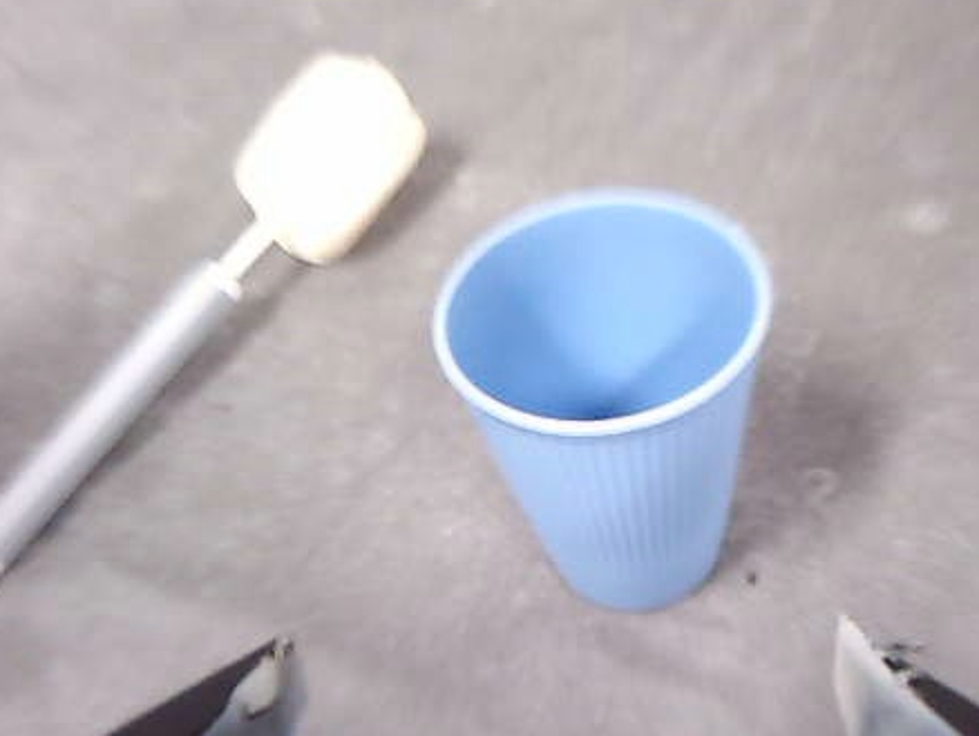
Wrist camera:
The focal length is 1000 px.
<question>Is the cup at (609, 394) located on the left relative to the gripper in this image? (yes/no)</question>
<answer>no</answer>
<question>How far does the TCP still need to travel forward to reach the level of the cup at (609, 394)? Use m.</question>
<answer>0.18 m</answer>
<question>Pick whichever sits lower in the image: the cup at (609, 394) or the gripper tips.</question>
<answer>the gripper tips</answer>
